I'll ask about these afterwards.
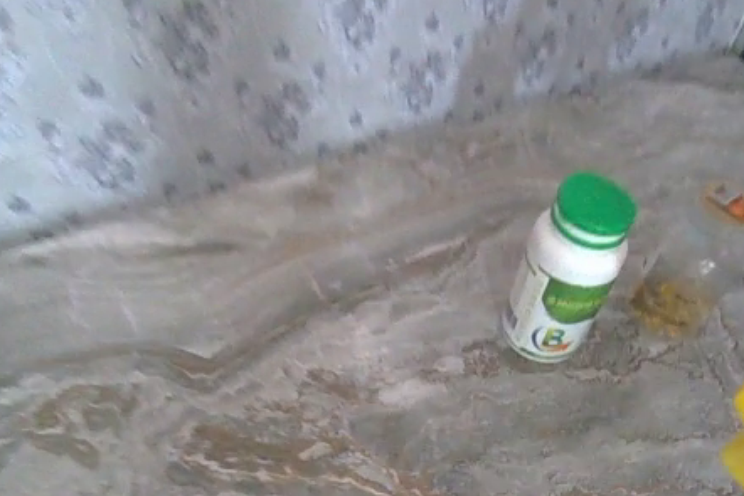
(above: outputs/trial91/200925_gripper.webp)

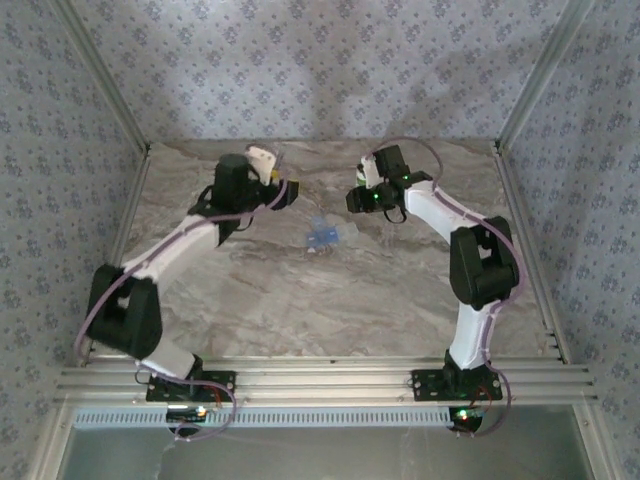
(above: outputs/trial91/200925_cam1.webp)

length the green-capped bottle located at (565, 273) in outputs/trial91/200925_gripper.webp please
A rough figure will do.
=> 113 mm
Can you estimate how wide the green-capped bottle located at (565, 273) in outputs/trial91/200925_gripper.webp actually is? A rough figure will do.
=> 49 mm
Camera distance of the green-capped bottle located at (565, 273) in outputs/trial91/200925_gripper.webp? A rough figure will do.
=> 335 mm
